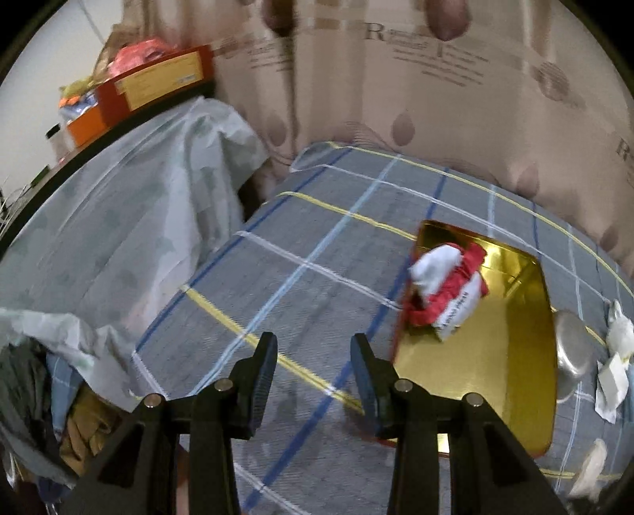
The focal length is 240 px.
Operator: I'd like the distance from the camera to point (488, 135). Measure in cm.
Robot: The camera is 31.3 cm from point (488, 135).
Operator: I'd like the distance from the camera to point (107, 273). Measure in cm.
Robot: The camera is 48.1 cm from point (107, 273).
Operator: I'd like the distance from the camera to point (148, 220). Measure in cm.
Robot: The camera is 54.2 cm from point (148, 220).
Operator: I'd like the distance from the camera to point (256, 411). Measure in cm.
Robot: The camera is 7.4 cm from point (256, 411).
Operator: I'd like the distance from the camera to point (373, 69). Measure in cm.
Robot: The camera is 34.6 cm from point (373, 69).
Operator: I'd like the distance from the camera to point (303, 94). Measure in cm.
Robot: The camera is 38.5 cm from point (303, 94).
